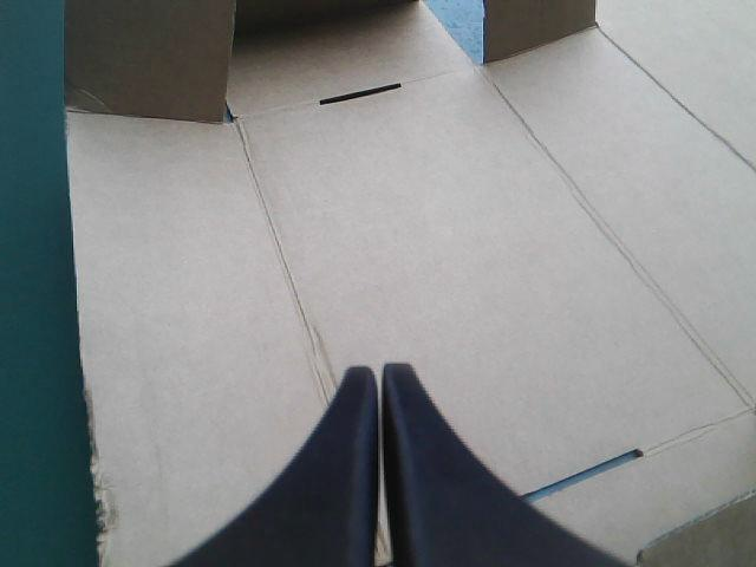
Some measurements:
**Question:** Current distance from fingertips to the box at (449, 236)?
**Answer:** It measures 21.9 centimetres.

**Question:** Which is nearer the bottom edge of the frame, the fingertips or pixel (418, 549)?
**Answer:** Pixel (418, 549) is closer to the bottom edge than the fingertips.

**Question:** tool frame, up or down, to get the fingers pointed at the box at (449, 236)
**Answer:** Shift down.

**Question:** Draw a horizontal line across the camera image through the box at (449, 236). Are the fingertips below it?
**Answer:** Yes.

